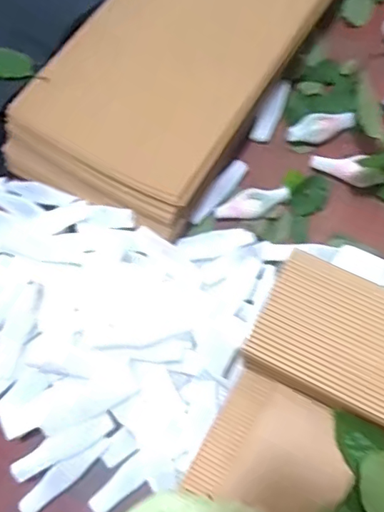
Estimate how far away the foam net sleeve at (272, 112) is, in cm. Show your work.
Edge pixels: (286, 80), (256, 142)
Actual size: about 8.2 cm
Apparent size = sqrt((286 - 256)^2 + (142 - 80)^2) = 69 px
Focal length: about 540 px
Depth = focal length * actual size / apparent size = 540 * 8.2 / 69 = 64.2 cm
